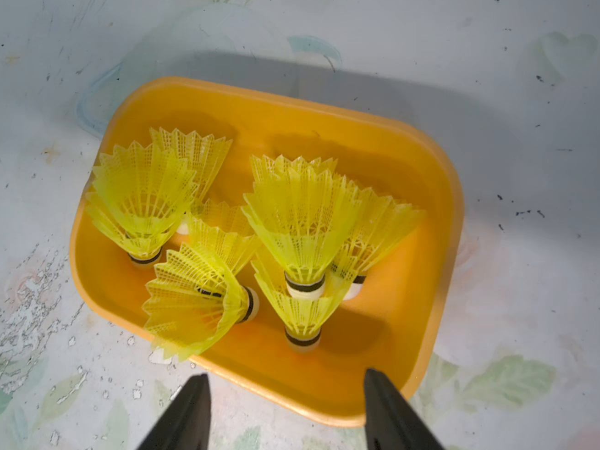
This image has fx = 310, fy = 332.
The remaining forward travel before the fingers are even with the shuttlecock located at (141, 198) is 13.8 centimeters.
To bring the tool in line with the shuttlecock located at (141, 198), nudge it left.
